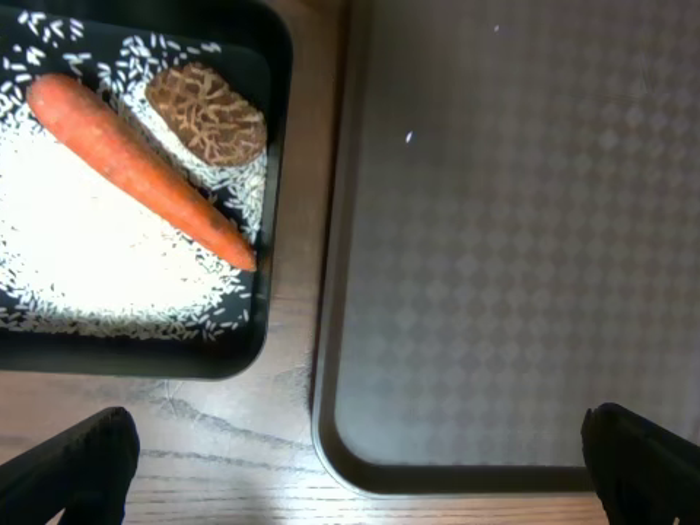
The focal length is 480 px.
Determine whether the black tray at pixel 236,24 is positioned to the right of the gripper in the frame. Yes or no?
No
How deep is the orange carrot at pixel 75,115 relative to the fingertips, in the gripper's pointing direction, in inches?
About 6.3 in
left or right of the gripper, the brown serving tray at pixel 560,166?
Right
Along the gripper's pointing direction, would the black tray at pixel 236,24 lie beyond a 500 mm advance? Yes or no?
No
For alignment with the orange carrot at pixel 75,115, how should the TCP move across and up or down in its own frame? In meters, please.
Left by 0.136 m, then up by 0.037 m
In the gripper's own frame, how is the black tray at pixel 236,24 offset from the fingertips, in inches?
Left by 2.6 in, then up by 3.0 in, then forward by 8.2 in
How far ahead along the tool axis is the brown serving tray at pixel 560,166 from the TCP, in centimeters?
About 22.7 cm
